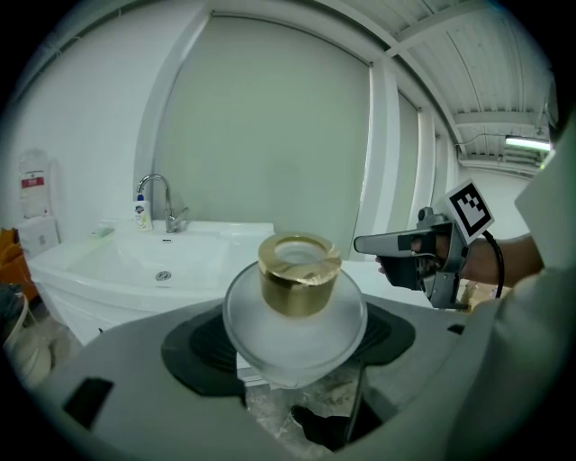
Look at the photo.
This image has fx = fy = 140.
Measure how far the surface at (x=176, y=183) and the pale green wall at (x=269, y=135) are from each other. Approximately 0.634 metres.
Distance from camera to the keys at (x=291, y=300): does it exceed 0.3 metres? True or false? I can't tell, because I don't see any keys.
